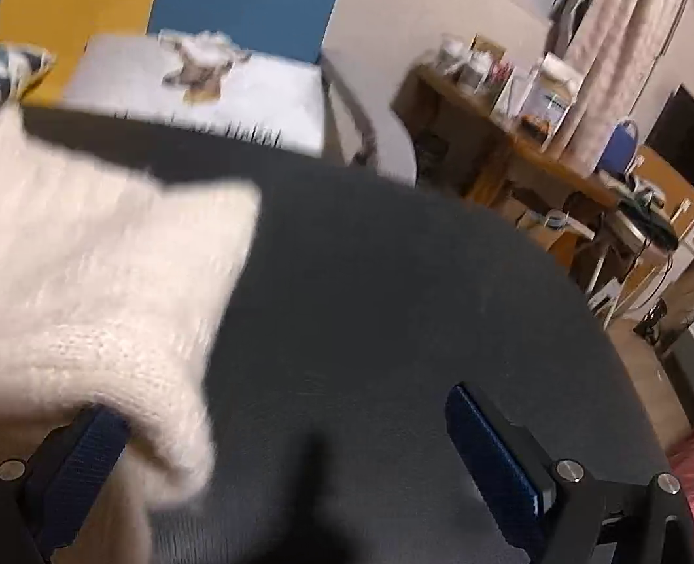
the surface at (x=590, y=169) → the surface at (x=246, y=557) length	58 in
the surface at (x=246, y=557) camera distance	5 in
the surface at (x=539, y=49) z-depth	44 in
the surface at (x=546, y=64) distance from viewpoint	39 in
